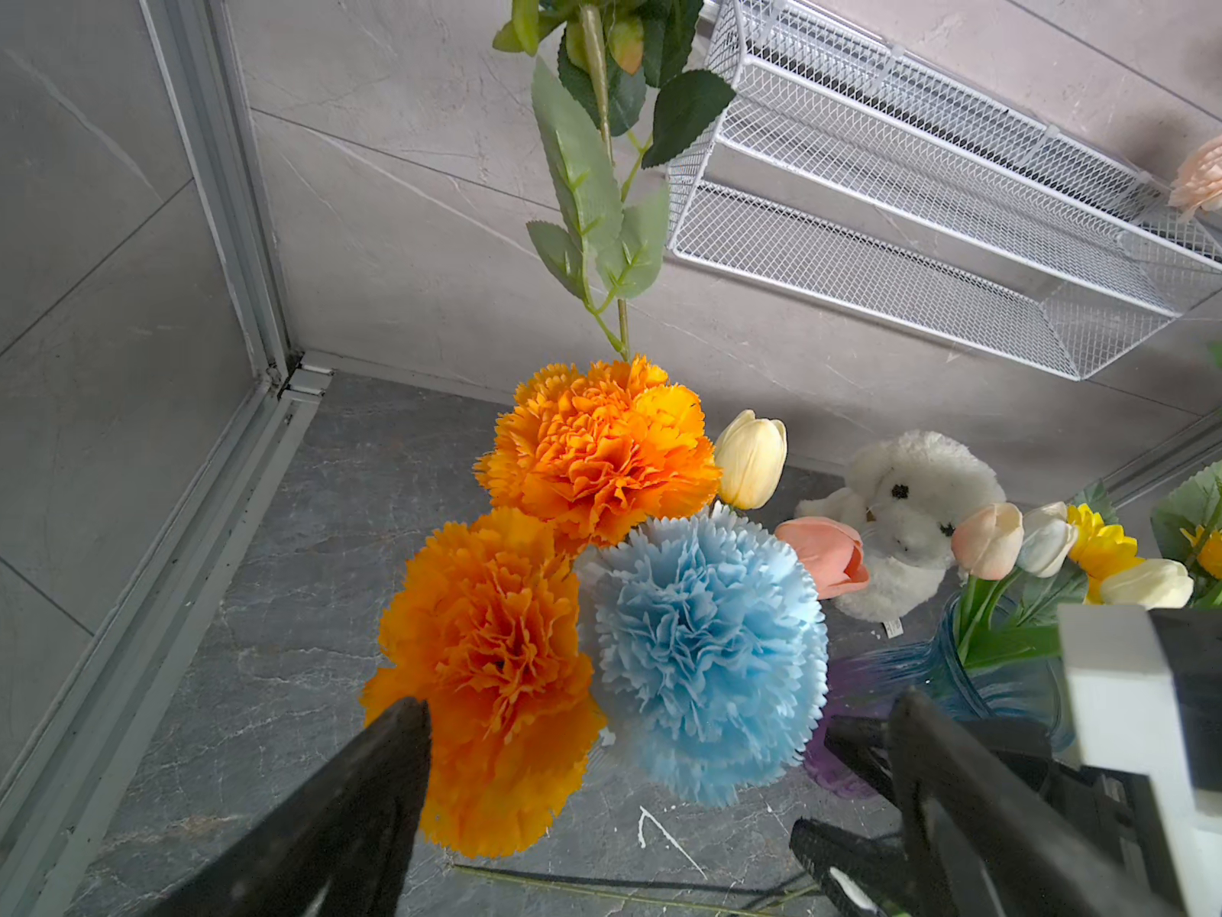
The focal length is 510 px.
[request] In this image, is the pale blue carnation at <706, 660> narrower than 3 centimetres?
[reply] no
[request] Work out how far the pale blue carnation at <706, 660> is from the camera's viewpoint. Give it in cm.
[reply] It's roughly 13.0 centimetres from the lens.
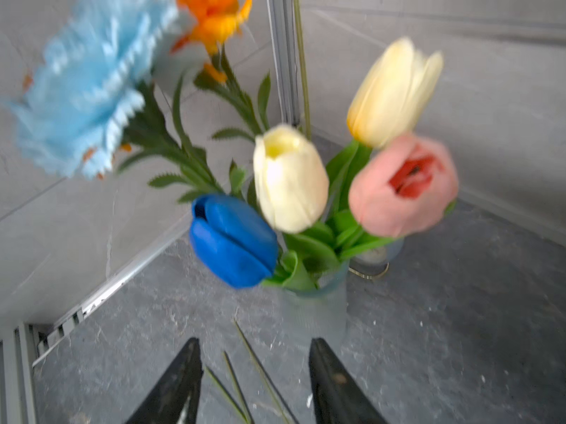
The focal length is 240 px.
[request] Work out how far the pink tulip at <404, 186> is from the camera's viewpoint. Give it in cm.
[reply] It's roughly 8.0 centimetres from the lens.
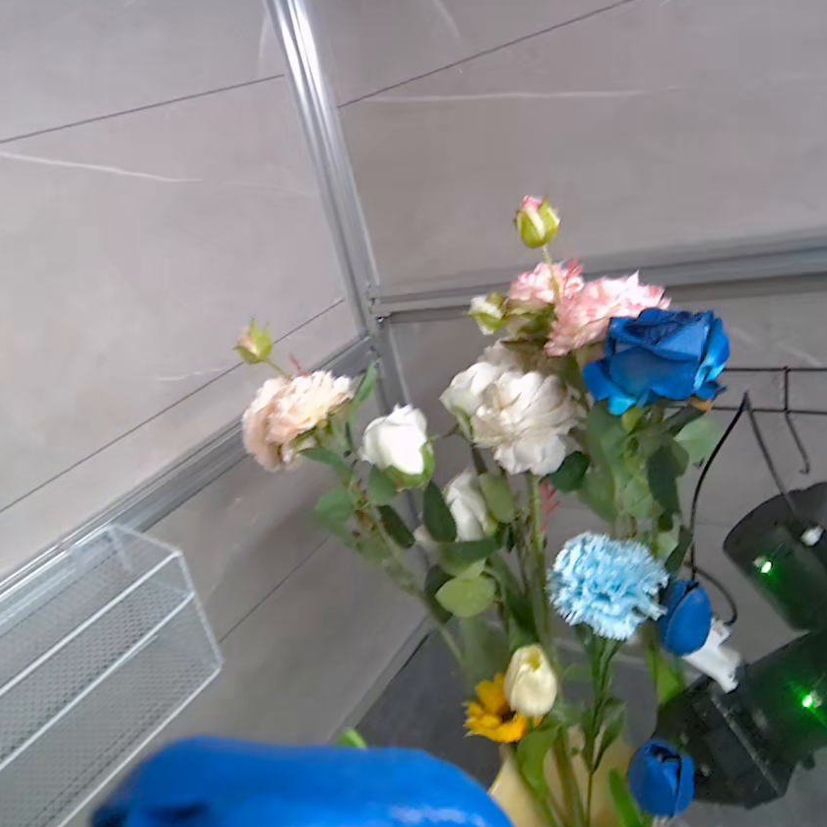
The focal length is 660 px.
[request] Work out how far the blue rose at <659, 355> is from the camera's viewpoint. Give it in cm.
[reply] It's roughly 36.4 centimetres from the lens.
